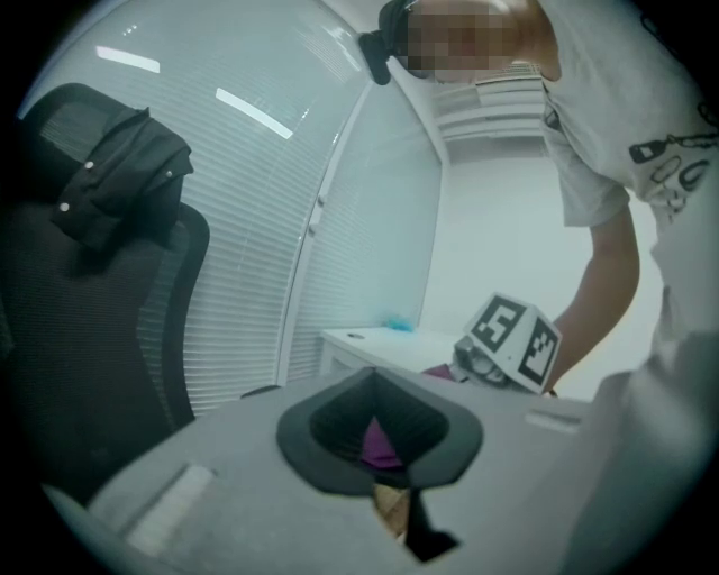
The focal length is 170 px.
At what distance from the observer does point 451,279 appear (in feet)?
4.43

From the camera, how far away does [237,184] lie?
1.147 feet

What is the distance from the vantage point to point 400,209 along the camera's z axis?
0.94 meters

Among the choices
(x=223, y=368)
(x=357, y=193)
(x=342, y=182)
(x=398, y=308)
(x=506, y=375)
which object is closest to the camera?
(x=506, y=375)

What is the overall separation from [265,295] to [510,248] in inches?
65.94

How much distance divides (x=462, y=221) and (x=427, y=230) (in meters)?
0.45

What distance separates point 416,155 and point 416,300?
42.86 inches

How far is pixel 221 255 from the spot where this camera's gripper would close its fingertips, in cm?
46.3

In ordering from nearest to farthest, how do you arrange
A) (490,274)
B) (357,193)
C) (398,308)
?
(357,193) → (398,308) → (490,274)

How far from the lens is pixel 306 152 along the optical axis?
0.48 metres

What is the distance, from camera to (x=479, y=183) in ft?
4.50

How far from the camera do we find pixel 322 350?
0.58 m

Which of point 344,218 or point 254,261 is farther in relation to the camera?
point 344,218

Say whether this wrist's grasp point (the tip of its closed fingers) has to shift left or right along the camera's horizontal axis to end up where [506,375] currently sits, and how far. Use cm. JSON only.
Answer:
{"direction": "right", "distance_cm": 12.3}

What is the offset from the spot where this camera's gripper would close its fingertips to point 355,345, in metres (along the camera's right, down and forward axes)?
(-0.038, 0.128, 0.386)

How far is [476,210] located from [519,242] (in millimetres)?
481

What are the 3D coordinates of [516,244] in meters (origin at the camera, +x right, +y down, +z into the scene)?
(1.253, -0.343, 1.116)

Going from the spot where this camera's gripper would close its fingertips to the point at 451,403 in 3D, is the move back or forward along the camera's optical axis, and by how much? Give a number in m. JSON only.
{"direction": "back", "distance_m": 0.051}

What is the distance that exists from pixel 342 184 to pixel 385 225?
1.065ft

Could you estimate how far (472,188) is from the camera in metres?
1.40

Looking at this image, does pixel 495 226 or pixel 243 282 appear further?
pixel 495 226

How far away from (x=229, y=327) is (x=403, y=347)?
0.55m

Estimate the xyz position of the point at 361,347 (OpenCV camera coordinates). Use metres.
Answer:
(-0.013, 0.185, 0.486)

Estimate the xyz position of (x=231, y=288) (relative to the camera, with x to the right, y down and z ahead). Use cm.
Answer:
(-35.2, 0.7, 38.1)

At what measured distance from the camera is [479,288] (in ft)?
4.02

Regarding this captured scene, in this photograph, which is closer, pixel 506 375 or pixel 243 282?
pixel 506 375

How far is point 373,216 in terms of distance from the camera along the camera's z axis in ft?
2.53
